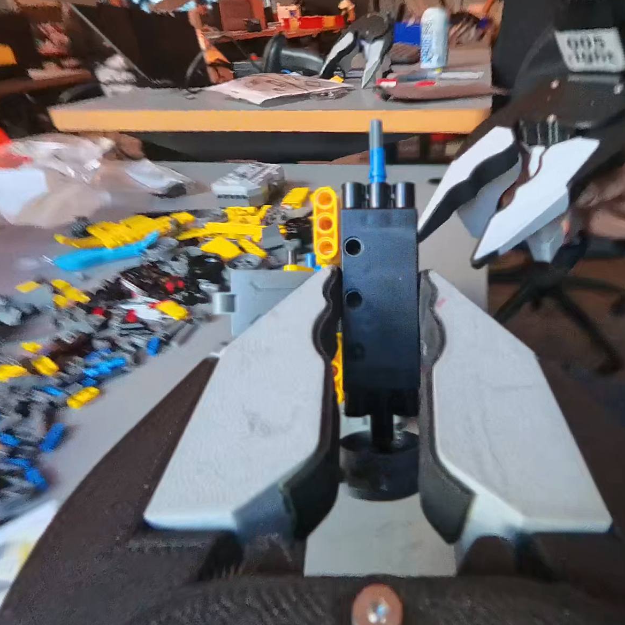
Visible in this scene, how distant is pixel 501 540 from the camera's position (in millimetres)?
57

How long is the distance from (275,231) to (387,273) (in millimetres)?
334

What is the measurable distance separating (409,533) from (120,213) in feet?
1.76

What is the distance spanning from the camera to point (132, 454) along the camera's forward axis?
7.9 centimetres

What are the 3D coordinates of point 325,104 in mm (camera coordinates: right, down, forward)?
(29, -338, 702)

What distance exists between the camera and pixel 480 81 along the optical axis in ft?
2.68

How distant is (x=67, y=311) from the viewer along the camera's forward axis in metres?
0.38

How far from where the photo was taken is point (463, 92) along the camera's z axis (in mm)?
662

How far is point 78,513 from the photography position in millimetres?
71

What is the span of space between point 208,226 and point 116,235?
0.09 m

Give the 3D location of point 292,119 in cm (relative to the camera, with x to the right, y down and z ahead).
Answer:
(-2.3, -29.9, 67.7)

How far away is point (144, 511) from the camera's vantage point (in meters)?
0.07

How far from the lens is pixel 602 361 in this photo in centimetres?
113.7

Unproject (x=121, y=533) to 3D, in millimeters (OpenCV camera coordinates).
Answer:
(-26, 31, 67)

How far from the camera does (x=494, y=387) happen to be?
82 millimetres
